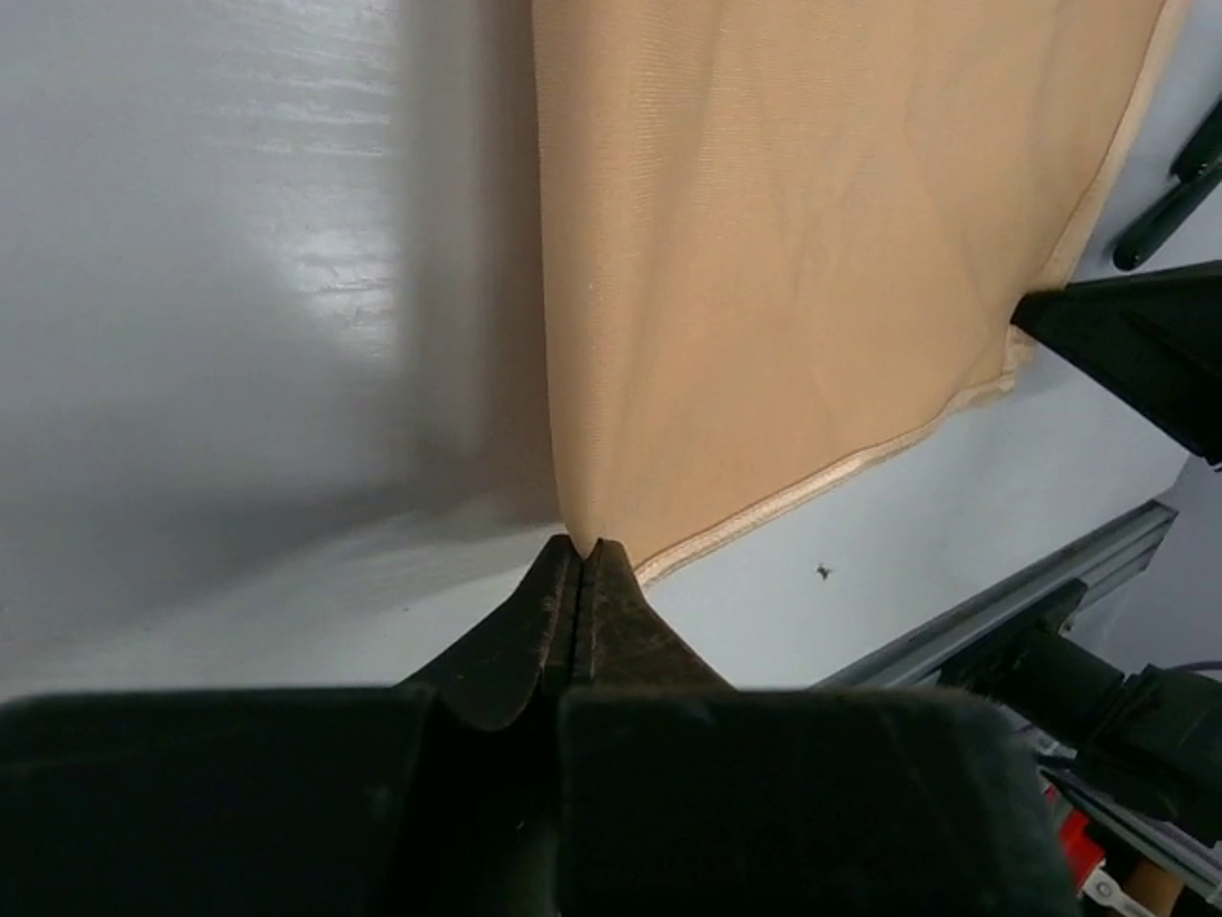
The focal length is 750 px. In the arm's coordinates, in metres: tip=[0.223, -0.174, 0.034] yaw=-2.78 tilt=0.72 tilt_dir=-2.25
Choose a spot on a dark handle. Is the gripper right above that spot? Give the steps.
Dark handle: at (1173, 209)
Spot straight below the gripper: (568, 534)
Offset right in the picture ≈ 0.327 m
Offset up in the picture ≈ 0.017 m
Picture right, in the arm's axes = (cos(yaw), sin(yaw)) = (cos(-2.78), sin(-2.78)) = (-0.935, -0.354)
Picture up, in the arm's axes = (-sin(yaw), cos(yaw)) = (0.354, -0.935)
Move = offset right × picture right + offset up × picture up = 0.327 × (-0.935, -0.354) + 0.017 × (0.354, -0.935) = (-0.300, -0.132) m
New position = tip + move = (0.223, -0.174) + (-0.300, -0.132) = (-0.077, -0.306) m
Length of the move = √((-0.300)² + (-0.132)²) = 0.328 m
Lined up (within 0.02 m)? 0.328 ≥ 0.02, so no
